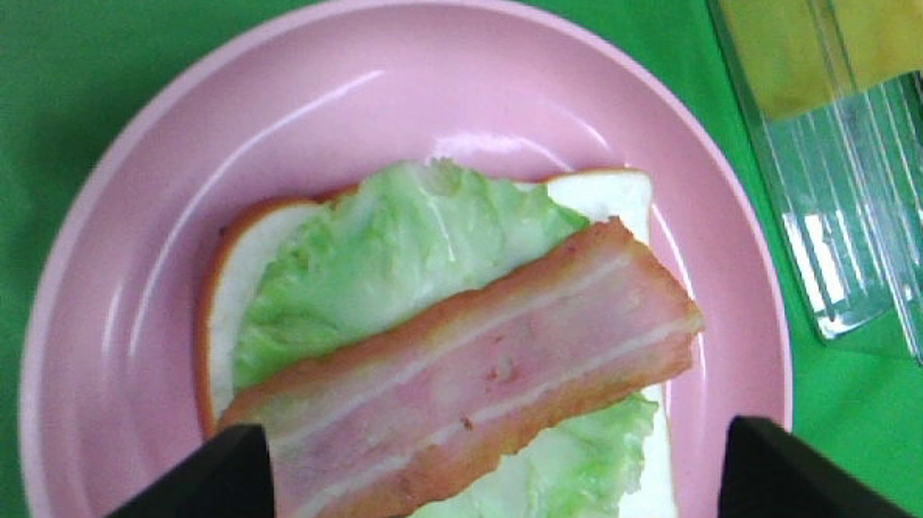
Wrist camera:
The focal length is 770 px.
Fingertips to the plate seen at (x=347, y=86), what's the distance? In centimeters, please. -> Estimated at 12.3 cm.
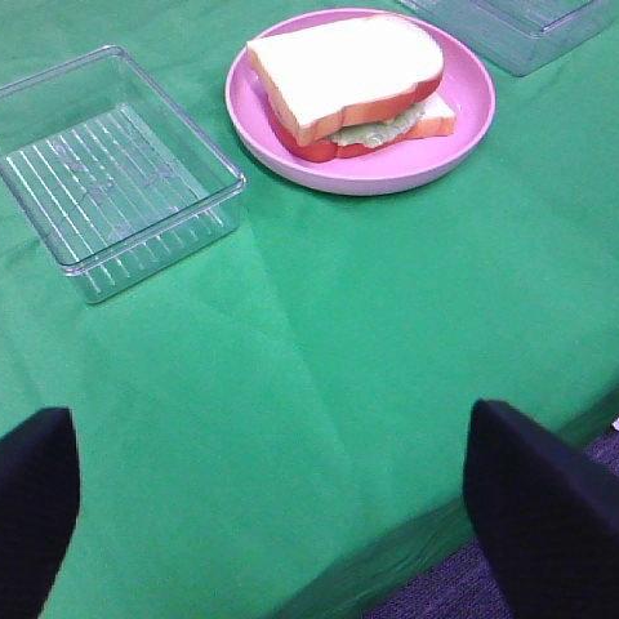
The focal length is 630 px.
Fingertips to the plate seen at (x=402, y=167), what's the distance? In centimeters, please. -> Estimated at 39.9 cm.
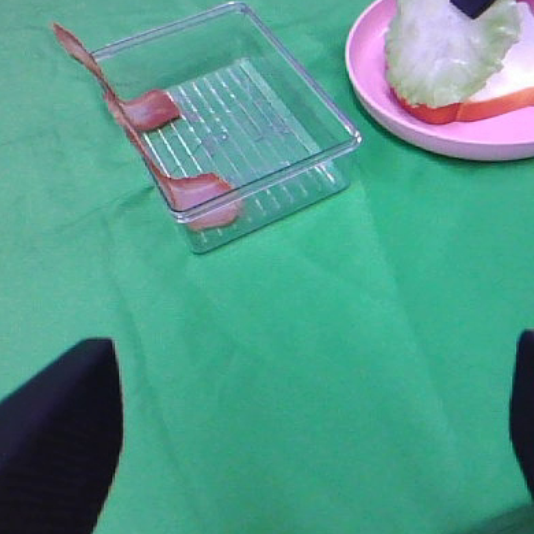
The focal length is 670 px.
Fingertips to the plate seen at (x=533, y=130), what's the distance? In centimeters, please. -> Estimated at 41.9 cm.
